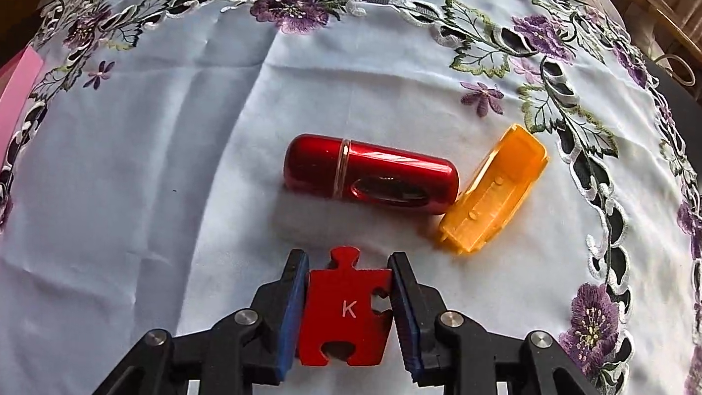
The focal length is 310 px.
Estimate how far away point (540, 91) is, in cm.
17.0
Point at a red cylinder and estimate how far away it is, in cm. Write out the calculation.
Location: (323, 166)
Edges: (284, 159), (458, 187)
Span in the image = √((458 − 284)² + (187 − 159)²) = 176 px
Physical span ≈ 7.0 cm
Distance = focal length × physical span / span in the image = 310 × 7.0 / 176 = 12.3 cm
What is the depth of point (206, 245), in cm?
11.9
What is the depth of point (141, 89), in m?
0.154
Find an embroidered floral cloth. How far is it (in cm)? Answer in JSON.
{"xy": [144, 209], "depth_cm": 12.3}
